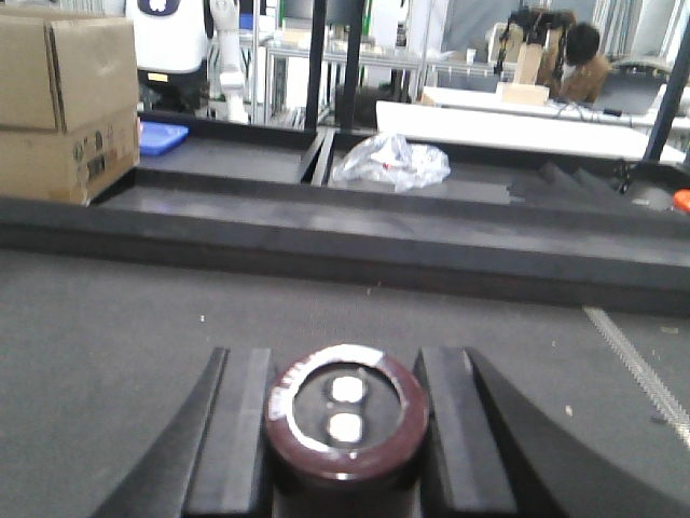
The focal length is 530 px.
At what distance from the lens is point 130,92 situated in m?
0.879

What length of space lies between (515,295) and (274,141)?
109.6cm

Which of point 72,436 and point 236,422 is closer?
point 236,422

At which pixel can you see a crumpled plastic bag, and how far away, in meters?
(390, 162), 1.414 meters

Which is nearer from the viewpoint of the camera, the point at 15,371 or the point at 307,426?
the point at 307,426

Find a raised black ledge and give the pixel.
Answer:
(345,231)

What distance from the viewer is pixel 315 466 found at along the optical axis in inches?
3.02

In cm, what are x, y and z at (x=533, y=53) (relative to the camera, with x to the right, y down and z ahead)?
(97.7, -97.5, 276.7)

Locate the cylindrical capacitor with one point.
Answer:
(347, 431)

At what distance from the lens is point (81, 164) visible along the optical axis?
745 mm

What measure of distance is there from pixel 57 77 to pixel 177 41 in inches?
53.45

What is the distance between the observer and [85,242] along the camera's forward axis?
2.327 feet

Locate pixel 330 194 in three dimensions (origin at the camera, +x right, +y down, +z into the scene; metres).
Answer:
(-0.026, -0.083, 0.949)

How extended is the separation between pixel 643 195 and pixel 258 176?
1129mm

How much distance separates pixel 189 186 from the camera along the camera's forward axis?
37.05 inches

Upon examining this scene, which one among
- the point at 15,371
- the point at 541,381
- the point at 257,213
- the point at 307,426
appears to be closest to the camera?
the point at 307,426

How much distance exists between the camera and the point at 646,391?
0.569 metres

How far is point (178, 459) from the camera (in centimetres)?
8.1

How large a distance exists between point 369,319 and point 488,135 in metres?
1.418

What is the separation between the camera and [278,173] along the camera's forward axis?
1412 mm
